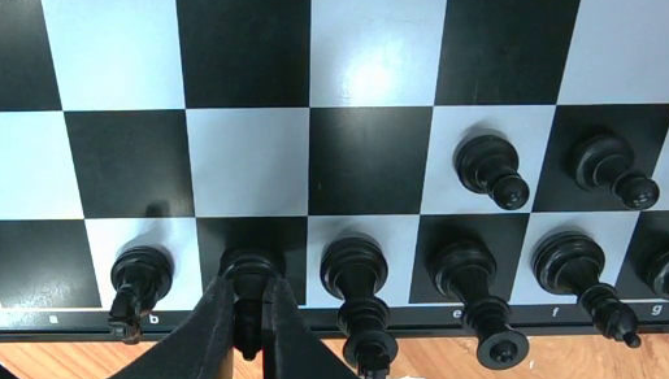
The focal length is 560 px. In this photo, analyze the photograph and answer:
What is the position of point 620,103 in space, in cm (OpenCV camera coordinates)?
(7.2, -2.2, 15.1)

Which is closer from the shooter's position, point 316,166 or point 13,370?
point 316,166

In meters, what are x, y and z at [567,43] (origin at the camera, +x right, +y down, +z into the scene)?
(0.056, -0.035, 0.143)

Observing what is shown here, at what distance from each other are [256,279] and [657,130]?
0.114 meters

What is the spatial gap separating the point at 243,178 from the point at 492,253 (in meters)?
0.076

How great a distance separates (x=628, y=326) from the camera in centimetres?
14.3

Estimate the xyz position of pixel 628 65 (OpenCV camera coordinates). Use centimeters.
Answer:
(7.2, -3.0, 14.7)

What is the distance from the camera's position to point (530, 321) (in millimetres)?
183

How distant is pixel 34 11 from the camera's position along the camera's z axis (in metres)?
0.126

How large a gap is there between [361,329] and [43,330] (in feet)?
0.341

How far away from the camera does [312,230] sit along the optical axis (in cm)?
15.9

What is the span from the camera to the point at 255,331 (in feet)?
0.419

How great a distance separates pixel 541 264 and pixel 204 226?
97 millimetres

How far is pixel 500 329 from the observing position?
0.443 ft

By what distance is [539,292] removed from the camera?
0.177 meters

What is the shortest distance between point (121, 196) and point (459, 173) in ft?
0.301

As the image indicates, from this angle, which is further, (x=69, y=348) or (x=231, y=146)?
(x=69, y=348)

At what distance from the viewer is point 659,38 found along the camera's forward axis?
14.5 cm

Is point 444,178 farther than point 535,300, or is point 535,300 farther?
point 535,300

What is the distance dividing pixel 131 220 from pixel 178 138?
29 millimetres

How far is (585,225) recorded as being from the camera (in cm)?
16.7
